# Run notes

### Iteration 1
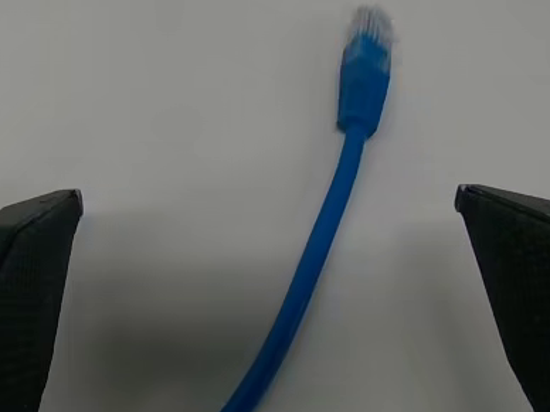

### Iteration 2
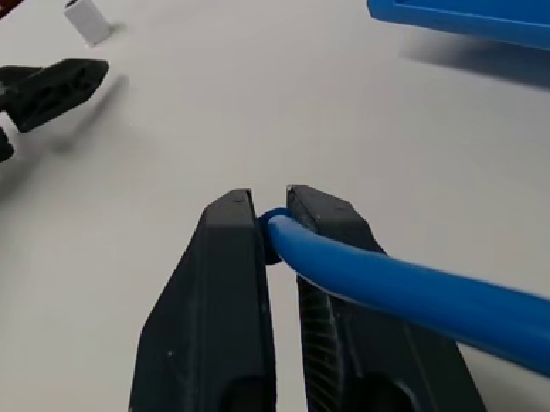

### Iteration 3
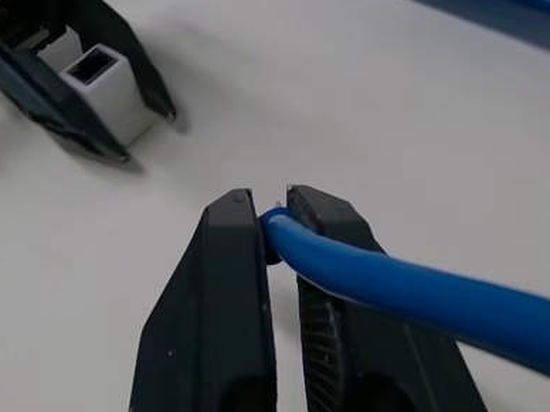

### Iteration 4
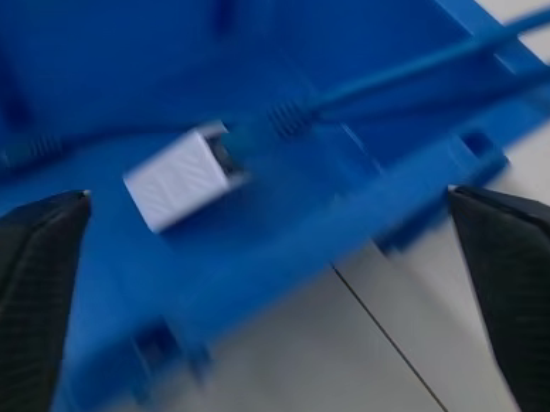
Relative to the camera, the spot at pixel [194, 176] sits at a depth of 201 mm.
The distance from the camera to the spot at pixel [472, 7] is 169 mm.
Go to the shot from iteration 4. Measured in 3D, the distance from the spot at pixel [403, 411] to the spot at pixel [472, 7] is 141 mm.
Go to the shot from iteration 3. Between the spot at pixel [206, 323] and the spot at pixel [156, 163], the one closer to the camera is the spot at pixel [206, 323].
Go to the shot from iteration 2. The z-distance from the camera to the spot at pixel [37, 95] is 306 mm.
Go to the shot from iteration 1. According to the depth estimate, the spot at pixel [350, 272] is 128 mm from the camera.
